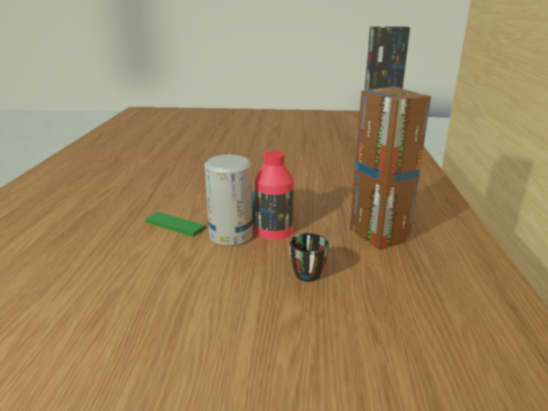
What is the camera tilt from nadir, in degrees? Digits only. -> 65
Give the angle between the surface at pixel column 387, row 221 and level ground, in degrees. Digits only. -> 90
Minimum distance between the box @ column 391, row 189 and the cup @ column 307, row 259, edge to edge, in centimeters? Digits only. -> 10
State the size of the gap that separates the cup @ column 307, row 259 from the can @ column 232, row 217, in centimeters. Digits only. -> 9
